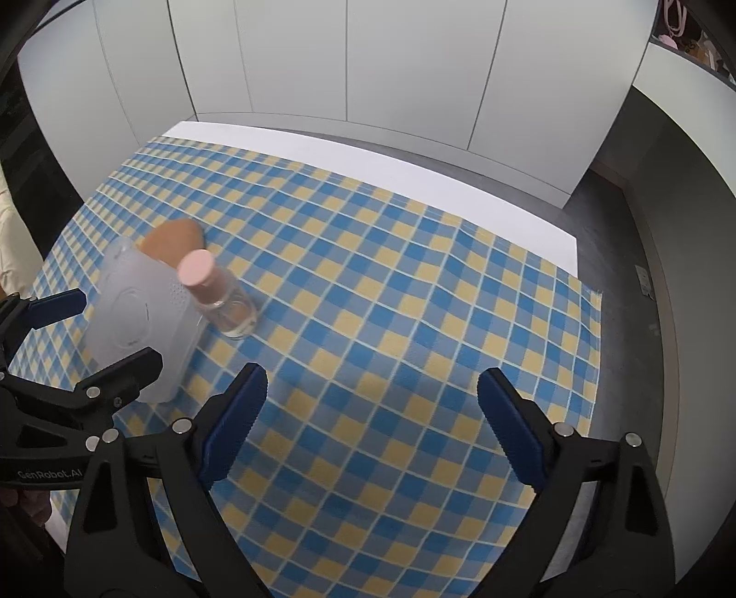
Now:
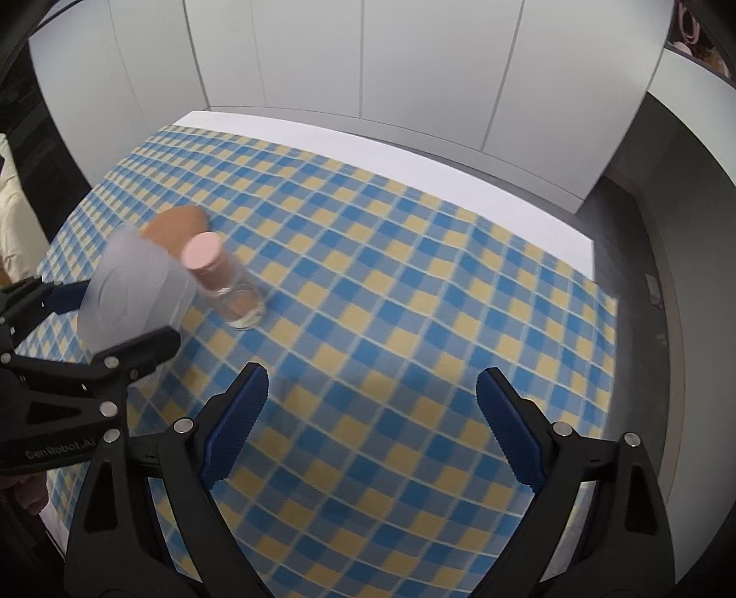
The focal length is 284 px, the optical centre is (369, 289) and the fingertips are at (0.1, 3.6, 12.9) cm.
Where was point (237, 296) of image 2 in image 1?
[233, 307]
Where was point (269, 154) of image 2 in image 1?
[259, 165]
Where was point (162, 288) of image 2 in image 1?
[162, 303]
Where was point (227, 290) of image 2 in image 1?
[222, 302]
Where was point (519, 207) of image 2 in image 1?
[503, 210]
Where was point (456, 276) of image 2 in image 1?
[442, 279]
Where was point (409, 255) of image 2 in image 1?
[397, 260]
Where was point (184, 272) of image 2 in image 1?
[180, 287]
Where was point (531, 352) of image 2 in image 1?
[517, 349]
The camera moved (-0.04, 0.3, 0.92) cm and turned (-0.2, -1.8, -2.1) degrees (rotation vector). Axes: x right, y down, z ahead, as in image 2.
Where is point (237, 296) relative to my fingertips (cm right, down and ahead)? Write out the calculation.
In image 1: (233, 307)
Lens distortion: small
With the camera's turn undone = (233, 307) rotated by (0.2, 1.8, 2.1) degrees = (243, 301)
Disparity in x = 243 - 237 = 6 px, too small to triangulate
Depth ≈ 12.9 cm
Right of the camera ≈ -6.5 cm
Down from the camera ≈ 0.3 cm
Offset = (right, down, depth) - fingertips = (-6.5, 0.3, 12.9) - (0.1, 3.6, 12.9) = (-6.6, -3.3, 0.0) cm
Between the fingers? no
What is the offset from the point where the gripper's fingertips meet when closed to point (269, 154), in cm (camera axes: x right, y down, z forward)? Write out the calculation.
In image 1: (259, 165)
Lens distortion: too large to triangulate
Depth ≈ 23.3 cm
Right of the camera ≈ -9.4 cm
Down from the camera ≈ -12.6 cm
Offset = (right, down, depth) - fingertips = (-9.4, -12.6, 23.3) - (0.1, 3.6, 12.9) = (-9.5, -16.2, 10.4) cm
Between the fingers? no
